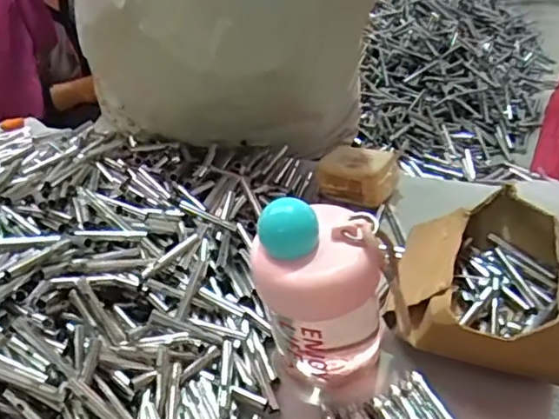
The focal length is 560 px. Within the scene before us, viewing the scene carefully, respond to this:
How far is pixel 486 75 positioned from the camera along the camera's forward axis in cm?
117.7

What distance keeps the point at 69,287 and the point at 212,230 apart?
166 millimetres

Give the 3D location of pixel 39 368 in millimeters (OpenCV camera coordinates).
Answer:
(-182, 121, 416)

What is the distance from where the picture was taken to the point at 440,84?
1094 mm

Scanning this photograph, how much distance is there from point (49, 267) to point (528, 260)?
1.421 ft

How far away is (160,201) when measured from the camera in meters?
0.587

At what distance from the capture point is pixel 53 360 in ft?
1.393

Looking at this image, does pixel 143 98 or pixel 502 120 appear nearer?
pixel 143 98

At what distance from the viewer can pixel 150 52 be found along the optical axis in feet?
1.945

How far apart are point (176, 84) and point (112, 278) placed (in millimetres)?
232

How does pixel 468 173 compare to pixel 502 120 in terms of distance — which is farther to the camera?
pixel 502 120

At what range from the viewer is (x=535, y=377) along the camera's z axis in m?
0.424

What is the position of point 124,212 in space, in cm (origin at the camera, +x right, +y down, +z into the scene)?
(-15.6, 0.3, 55.5)

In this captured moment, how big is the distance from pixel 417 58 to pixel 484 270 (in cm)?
69.8

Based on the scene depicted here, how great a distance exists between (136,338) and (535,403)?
31.8cm

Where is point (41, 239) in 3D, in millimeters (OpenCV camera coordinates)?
(-217, 27, 499)

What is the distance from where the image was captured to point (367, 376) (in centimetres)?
45.0

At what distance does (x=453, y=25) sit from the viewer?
1238 millimetres

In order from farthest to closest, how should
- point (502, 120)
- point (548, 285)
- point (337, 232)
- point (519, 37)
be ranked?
point (519, 37) > point (502, 120) > point (548, 285) > point (337, 232)

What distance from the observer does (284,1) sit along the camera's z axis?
51.9 centimetres

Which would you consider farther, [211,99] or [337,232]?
[211,99]

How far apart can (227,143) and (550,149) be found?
632 mm

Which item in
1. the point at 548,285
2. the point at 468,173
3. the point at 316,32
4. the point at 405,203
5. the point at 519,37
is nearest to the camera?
the point at 548,285
